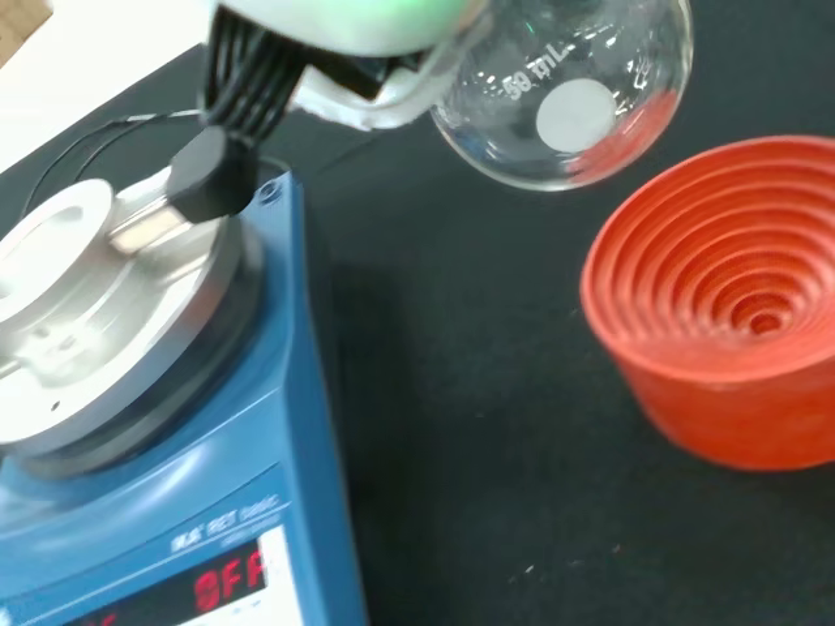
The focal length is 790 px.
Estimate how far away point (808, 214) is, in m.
0.261
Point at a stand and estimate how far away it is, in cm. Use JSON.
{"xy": [727, 300], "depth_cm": 27.8}
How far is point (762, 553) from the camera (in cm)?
23.1
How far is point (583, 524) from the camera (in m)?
0.264
